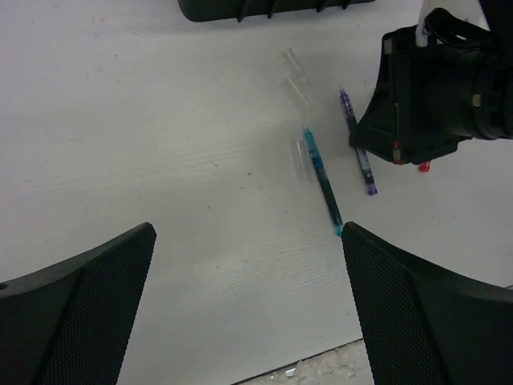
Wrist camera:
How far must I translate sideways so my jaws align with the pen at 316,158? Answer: right: 6.5 cm
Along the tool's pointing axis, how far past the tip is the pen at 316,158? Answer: approximately 15.9 cm
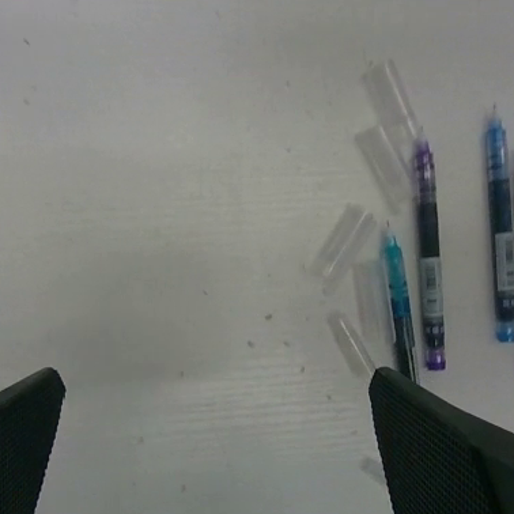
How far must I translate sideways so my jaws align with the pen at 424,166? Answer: right: 10.3 cm
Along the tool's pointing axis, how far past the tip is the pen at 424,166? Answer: approximately 15.3 cm
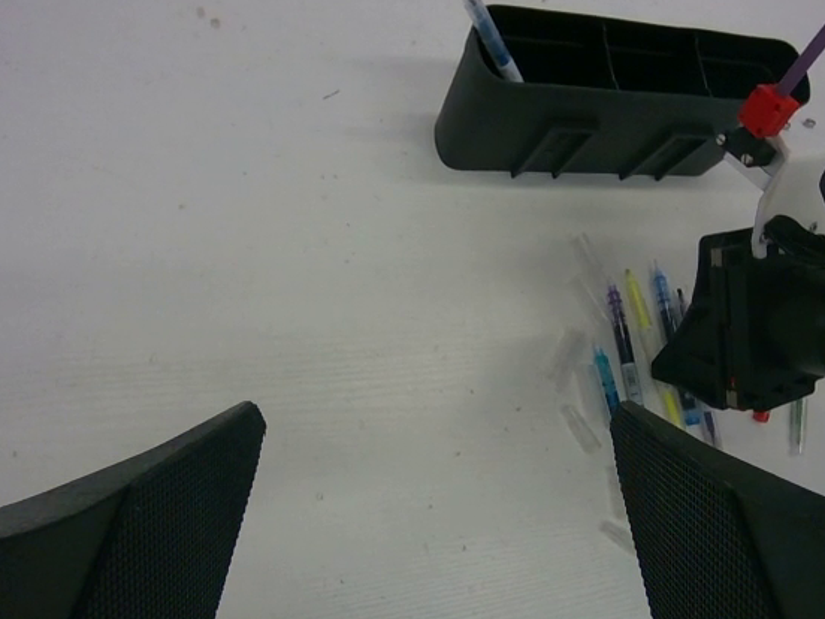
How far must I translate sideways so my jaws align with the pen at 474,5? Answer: right: 1.6 cm
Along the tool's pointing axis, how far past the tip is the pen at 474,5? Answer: approximately 25.2 cm
